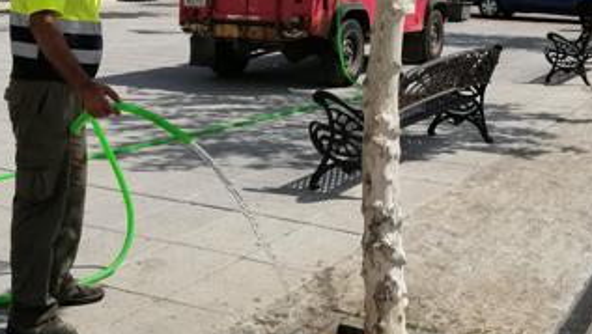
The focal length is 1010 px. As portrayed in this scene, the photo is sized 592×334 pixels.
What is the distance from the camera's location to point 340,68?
11.6 m

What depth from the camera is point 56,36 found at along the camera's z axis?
3704 mm

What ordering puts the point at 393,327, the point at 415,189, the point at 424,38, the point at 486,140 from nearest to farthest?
the point at 393,327 → the point at 415,189 → the point at 486,140 → the point at 424,38

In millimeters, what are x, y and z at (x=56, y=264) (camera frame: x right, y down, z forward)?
(-999, 404, 4300)

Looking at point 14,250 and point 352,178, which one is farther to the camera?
point 352,178

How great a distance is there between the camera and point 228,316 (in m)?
4.42

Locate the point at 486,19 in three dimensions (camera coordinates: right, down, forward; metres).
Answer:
(4.89, -3.78, 25.52)

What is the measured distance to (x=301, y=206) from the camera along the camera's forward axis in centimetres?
626

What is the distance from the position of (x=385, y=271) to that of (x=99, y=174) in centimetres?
369

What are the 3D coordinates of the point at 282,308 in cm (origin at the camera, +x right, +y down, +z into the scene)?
(-6, 63, 452)

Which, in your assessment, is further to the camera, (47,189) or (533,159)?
(533,159)

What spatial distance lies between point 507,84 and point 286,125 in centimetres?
431

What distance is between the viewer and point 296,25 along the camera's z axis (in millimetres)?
11005

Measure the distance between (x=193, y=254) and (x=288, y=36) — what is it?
6.10 m

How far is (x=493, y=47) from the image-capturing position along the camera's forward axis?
8573mm

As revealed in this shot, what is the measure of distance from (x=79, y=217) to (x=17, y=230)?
0.43 m

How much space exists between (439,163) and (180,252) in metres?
2.95

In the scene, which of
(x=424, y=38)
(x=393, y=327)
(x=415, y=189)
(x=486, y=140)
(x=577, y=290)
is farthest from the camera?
(x=424, y=38)

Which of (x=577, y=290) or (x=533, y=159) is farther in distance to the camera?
(x=533, y=159)

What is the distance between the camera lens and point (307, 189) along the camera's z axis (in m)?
6.70

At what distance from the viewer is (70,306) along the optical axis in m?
4.48

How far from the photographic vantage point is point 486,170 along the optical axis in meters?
7.43

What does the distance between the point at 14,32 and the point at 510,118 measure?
267 inches
